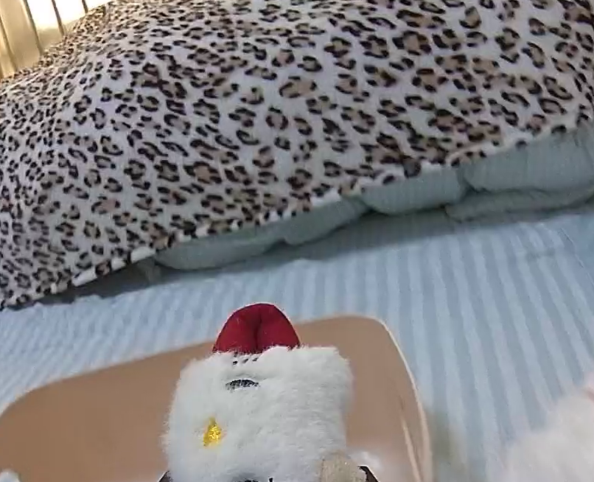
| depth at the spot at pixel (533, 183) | 673 millimeters. |
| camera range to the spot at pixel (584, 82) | 586 millimeters. |
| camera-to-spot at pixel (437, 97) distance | 627 millimeters. |
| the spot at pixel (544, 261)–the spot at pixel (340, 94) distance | 302 millimeters. |
